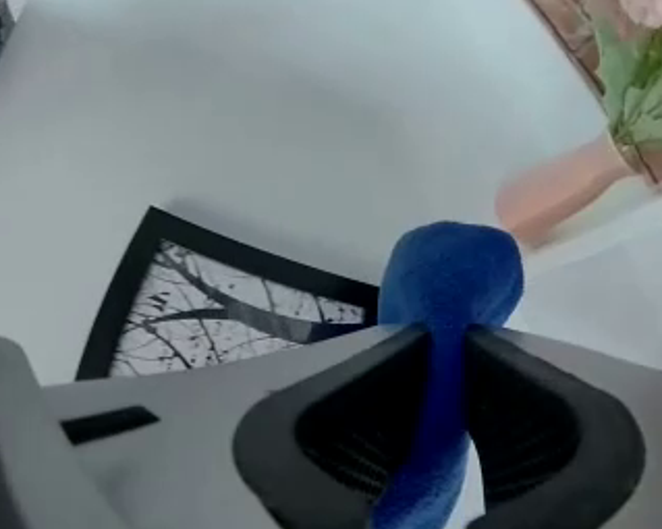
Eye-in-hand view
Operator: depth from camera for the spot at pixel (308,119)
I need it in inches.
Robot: 9.3 inches
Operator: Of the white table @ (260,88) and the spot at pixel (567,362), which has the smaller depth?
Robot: the spot at pixel (567,362)
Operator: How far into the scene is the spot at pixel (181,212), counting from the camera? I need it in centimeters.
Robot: 19.8 centimeters
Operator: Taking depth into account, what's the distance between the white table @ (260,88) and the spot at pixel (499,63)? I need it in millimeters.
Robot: 351 millimeters
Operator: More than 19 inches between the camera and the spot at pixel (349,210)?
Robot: no
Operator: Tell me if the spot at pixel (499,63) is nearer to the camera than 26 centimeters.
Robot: no
